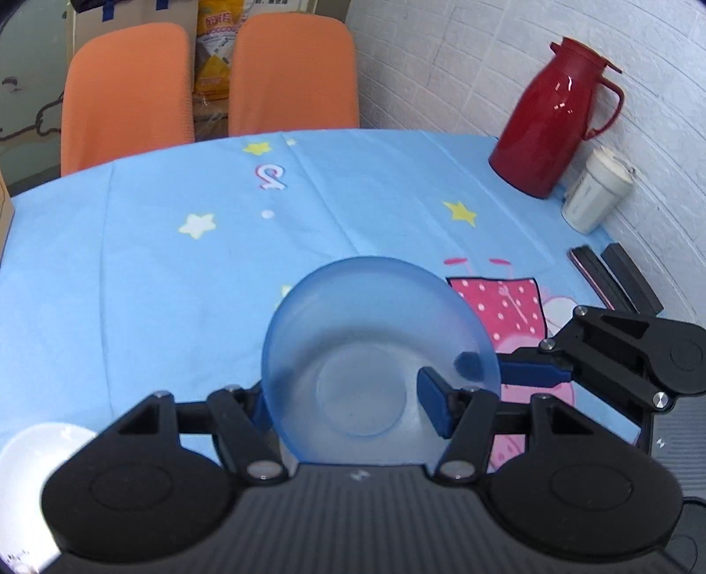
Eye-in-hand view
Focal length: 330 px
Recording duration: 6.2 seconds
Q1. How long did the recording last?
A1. The recording lasted 6.2 seconds.

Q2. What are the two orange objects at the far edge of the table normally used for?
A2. They are chairs, which are normally used for sitting on.

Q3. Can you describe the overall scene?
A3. A black robotic gripper is over a table covered with a light blue patterned cloth, with a translucent blue bowl between its fingers. A red jug and a white container stand near a white brick-patterned wall on the right. Two orange chairs are at the far side of the table.

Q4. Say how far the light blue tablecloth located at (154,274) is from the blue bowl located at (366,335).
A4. 219 mm

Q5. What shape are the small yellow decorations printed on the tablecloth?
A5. They are star-shaped.

